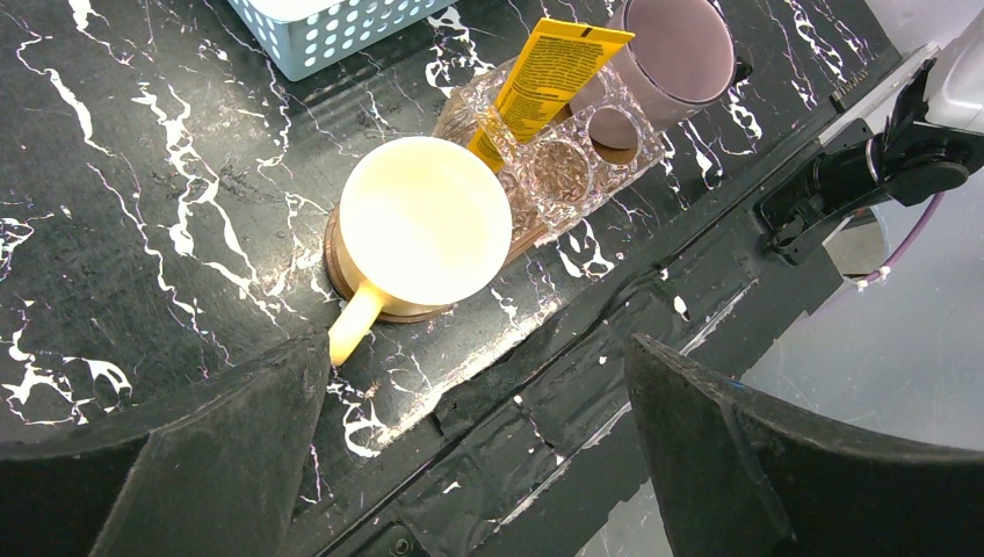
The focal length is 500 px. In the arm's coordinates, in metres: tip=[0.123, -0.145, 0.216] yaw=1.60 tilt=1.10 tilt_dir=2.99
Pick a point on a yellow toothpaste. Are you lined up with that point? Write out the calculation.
Yellow toothpaste: pixel (569, 49)
Going straight down, the gripper lands at: (378, 362)
Gap right in the picture ~ 0.057 m
Gap up in the picture ~ 0.137 m
Picture right, in the arm's axes = (cos(yaw), sin(yaw)) = (cos(1.60), sin(1.60)) = (-0.029, 1.000)
Picture up, in the arm's axes = (-sin(yaw), cos(yaw)) = (-1.000, -0.029)
Move = gap right * picture right + gap up * picture up = 0.057 * (-0.029, 1.000) + 0.137 * (-1.000, -0.029) = (-0.139, 0.053) m
Goal = tip + move = (0.123, -0.145) + (-0.139, 0.053) = (-0.016, -0.092) m
Length of the move = sqrt((-0.139)**2 + 0.053**2) = 0.149 m
Lined up (within 0.02 m)? 0.149 >= 0.02, so no
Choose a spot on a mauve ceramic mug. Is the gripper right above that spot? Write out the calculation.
Mauve ceramic mug: pixel (678, 66)
Going straight down, the gripper lands at: (378, 362)
Gap right in the picture ~ 0.201 m
Gap up in the picture ~ 0.218 m
Picture right, in the arm's axes = (cos(yaw), sin(yaw)) = (cos(1.60), sin(1.60)) = (-0.029, 1.000)
Picture up, in the arm's axes = (-sin(yaw), cos(yaw)) = (-1.000, -0.029)
Move = gap right * picture right + gap up * picture up = 0.201 * (-0.029, 1.000) + 0.218 * (-1.000, -0.029) = (-0.224, 0.195) m
Goal = tip + move = (0.123, -0.145) + (-0.224, 0.195) = (-0.101, 0.050) m
Length of the move = sqrt((-0.224)**2 + 0.195**2) = 0.297 m
Lined up (within 0.02 m)? 0.297 >= 0.02, so no
